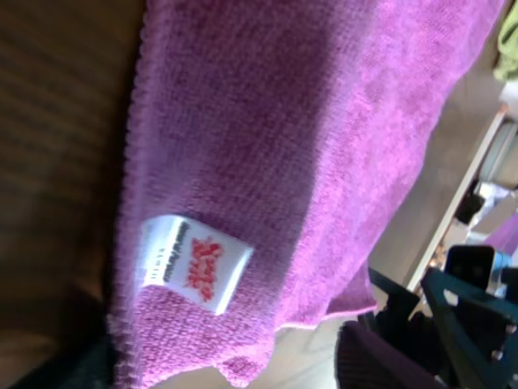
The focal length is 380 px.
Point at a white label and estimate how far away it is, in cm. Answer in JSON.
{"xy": [191, 259], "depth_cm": 9.9}
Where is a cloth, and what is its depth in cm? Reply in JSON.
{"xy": [291, 88], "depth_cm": 9.8}
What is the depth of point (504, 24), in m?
0.385
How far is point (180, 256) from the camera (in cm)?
9.8
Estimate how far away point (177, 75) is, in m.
0.080
